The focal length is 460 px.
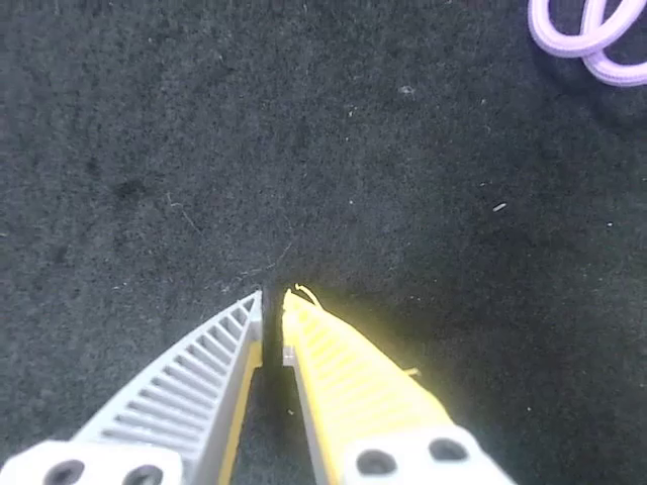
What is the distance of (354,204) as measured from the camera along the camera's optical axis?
0.149 metres

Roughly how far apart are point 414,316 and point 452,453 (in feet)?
0.234

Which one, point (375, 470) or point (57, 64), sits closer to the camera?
point (375, 470)

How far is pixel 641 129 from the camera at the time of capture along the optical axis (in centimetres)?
14.8

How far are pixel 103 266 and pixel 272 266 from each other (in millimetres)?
56

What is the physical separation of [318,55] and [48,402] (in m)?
0.145

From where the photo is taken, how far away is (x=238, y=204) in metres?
0.152

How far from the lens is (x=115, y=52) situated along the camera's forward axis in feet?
0.501

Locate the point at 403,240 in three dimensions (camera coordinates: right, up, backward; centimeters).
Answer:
(2.9, -0.1, -14.8)

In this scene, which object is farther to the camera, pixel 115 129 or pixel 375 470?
pixel 115 129

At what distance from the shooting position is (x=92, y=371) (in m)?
0.151

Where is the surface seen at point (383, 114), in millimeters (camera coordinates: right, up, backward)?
(23, 40, -150)

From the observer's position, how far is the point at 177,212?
0.499 feet

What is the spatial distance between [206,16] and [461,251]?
4.45 inches

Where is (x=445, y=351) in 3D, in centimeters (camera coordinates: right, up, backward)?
(4.2, -3.6, -14.5)

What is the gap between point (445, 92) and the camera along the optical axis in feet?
0.491

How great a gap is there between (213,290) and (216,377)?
5.5cm

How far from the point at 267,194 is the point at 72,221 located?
0.214 ft

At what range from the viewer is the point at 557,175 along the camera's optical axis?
5.83 inches

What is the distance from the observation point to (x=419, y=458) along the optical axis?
73 millimetres
